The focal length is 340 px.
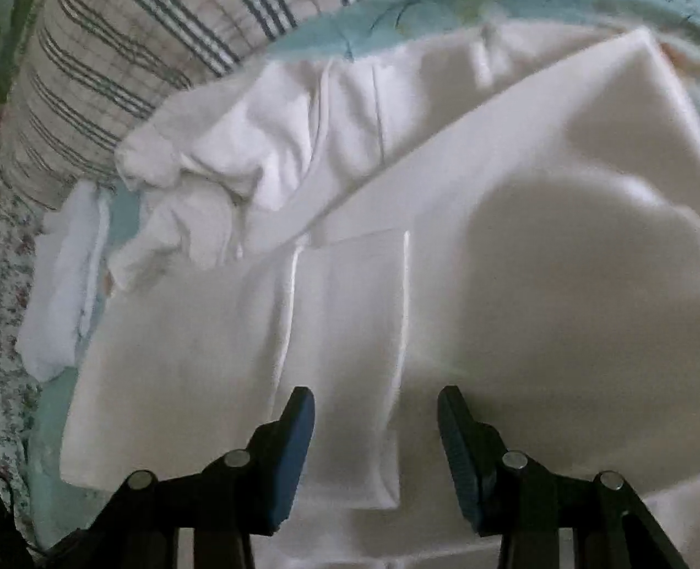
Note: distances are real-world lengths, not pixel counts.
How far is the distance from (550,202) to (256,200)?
0.568ft

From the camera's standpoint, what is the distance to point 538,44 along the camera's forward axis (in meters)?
0.117

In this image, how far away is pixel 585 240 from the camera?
0.323 feet

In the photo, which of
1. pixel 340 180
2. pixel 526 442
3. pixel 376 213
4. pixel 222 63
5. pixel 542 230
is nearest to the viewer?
pixel 526 442

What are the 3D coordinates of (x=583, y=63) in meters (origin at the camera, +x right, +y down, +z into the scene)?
(0.101, -0.103, 0.100)

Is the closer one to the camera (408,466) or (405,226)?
(408,466)

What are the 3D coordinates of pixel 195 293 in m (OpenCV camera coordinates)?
(-0.109, 0.005, 0.220)

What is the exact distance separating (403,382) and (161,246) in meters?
0.228

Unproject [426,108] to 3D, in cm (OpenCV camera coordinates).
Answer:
(3.8, -9.3, 15.7)

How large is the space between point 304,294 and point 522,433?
0.107 metres

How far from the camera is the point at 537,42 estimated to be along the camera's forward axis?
4.64 inches

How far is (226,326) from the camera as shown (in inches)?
6.83

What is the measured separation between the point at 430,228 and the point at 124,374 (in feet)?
0.784

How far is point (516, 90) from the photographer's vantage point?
0.120 metres

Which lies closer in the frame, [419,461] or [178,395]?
[419,461]

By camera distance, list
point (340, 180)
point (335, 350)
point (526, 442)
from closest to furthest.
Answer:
point (526, 442), point (335, 350), point (340, 180)

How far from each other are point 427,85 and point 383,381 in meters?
0.152

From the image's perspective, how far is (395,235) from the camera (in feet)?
0.473

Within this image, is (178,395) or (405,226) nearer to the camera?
(405,226)

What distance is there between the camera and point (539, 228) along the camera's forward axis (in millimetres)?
110

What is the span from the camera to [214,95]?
0.278 meters

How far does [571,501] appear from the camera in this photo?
2.13 inches

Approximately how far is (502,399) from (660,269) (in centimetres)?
7.3
